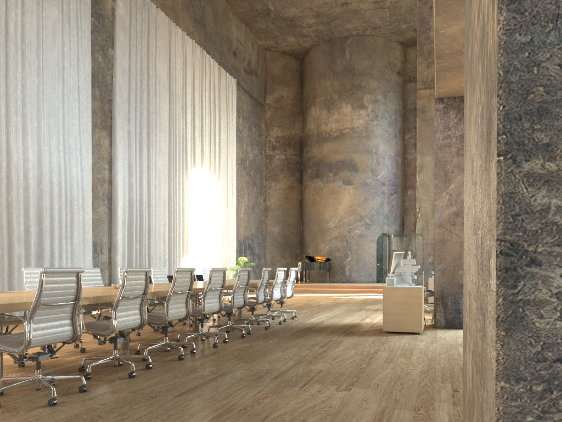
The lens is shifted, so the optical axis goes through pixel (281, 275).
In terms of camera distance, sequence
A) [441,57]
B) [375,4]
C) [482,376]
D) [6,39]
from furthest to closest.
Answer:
[375,4], [6,39], [441,57], [482,376]

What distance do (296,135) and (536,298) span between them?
2449 cm

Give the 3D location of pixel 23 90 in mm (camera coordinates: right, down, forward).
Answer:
(-5141, -3702, 9644)

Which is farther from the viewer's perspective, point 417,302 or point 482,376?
point 417,302

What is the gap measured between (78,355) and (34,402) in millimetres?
2055

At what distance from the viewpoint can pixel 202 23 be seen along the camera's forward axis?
17.2 metres

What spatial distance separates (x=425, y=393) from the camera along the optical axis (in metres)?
3.90

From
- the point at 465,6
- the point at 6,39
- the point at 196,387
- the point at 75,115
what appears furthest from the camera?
the point at 75,115

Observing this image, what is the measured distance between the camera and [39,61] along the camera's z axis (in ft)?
32.7

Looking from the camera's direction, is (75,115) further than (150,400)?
Yes

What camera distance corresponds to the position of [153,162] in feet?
46.1

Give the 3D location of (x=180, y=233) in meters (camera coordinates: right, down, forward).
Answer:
(-3.22, -1.38, 15.43)

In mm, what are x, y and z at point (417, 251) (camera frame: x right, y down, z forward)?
(14702, -2623, 51992)

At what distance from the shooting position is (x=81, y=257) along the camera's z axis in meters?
11.2

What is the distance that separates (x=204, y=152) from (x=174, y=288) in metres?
12.5

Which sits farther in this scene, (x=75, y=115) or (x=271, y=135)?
(x=271, y=135)

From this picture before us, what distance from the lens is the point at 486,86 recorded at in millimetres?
962

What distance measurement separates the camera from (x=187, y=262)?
15.9 m

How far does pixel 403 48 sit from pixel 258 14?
289 inches

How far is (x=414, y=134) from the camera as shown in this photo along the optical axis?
22984 millimetres

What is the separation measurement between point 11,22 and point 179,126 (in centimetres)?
640

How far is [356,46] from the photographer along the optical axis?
21.9m

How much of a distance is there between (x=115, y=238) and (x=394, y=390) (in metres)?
10.1
